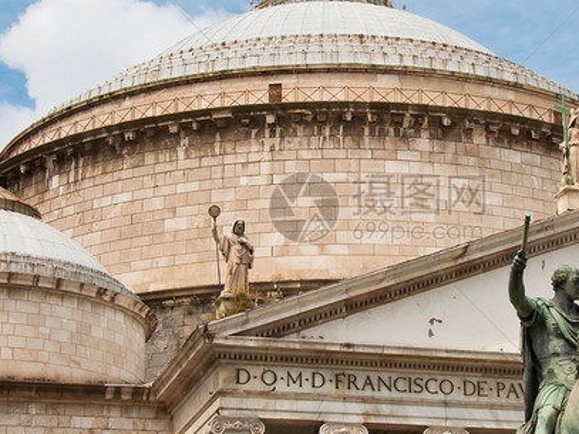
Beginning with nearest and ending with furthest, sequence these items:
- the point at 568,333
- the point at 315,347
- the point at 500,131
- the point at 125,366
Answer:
the point at 568,333 < the point at 315,347 < the point at 125,366 < the point at 500,131

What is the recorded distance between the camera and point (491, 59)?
44088 mm

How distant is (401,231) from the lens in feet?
124

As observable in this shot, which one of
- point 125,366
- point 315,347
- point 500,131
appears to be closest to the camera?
point 315,347

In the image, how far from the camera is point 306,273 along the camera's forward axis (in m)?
37.3

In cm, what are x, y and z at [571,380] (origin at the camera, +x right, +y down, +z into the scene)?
(277, 161, 1427)

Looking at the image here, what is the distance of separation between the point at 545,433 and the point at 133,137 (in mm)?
27650

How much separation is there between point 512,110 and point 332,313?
14456 mm

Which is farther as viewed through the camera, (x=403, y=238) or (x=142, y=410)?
(x=403, y=238)

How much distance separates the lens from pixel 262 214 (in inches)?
1501

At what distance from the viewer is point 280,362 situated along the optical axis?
2794cm

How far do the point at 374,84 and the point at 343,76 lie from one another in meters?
0.91

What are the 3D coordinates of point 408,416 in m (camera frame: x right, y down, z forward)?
(2.31, 3.86, 28.23)

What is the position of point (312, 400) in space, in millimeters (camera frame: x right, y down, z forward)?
(436, 3499, 27905)

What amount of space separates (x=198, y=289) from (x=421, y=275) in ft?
31.3

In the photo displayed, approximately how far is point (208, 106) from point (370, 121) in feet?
15.4

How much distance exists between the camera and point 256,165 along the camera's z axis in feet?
127

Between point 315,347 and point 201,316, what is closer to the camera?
point 315,347

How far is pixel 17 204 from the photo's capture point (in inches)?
1472

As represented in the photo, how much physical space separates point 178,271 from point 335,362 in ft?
35.5

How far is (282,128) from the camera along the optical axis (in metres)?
39.1

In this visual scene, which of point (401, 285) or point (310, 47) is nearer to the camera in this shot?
point (401, 285)

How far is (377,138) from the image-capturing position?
39104mm
